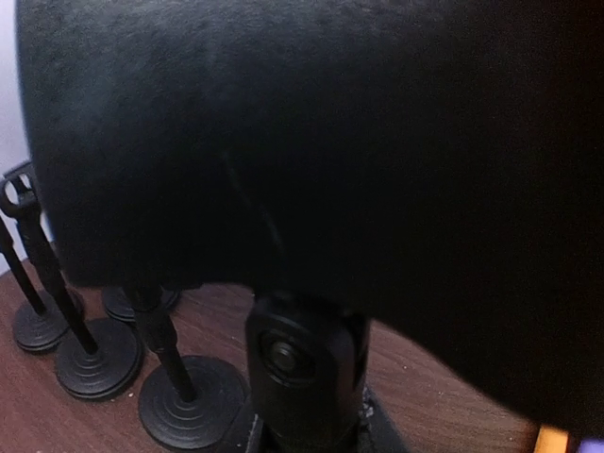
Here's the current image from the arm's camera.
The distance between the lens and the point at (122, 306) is 34 cm.
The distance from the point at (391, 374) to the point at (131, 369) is 28 cm.
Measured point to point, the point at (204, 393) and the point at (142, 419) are 7 cm apart.
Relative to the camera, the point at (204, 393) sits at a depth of 26 cm.
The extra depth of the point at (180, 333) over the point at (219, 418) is 26 cm.
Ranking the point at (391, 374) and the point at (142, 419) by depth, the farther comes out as the point at (391, 374).
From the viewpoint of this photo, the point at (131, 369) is 28 cm away.
